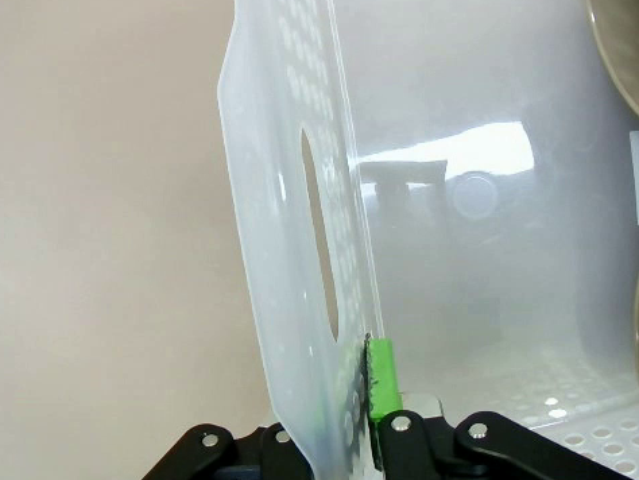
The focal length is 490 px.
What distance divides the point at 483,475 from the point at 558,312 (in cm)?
12.6

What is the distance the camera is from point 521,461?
0.083 meters

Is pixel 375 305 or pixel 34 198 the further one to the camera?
pixel 34 198

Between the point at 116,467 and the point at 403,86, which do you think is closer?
the point at 403,86

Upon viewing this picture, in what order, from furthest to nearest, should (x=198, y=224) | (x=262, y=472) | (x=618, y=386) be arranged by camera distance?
(x=198, y=224) > (x=618, y=386) > (x=262, y=472)

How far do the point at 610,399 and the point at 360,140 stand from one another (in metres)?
0.159

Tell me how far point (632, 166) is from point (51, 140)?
0.962 ft

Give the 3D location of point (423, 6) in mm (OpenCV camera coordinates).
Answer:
(42, -94, 179)

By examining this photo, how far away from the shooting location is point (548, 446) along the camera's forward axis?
8.5 cm

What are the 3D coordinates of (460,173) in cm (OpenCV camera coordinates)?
(5.8, -2.7, 19.3)

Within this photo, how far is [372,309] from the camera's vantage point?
208 mm

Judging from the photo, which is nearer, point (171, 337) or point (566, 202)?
point (566, 202)

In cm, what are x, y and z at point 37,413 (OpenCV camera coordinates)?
(-19.3, 12.0, 28.1)

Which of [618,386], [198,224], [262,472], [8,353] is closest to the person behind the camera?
[262,472]

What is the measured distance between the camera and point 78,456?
0.276 metres

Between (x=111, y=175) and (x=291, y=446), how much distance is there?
18.9 cm

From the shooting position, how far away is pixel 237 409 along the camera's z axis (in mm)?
236

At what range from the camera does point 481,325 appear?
0.665 feet

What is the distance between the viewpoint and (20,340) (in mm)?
274

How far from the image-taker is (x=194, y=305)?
23.4 centimetres

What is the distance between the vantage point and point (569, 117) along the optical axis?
0.579 ft

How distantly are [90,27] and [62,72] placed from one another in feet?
0.099

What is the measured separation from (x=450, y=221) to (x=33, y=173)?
232 mm
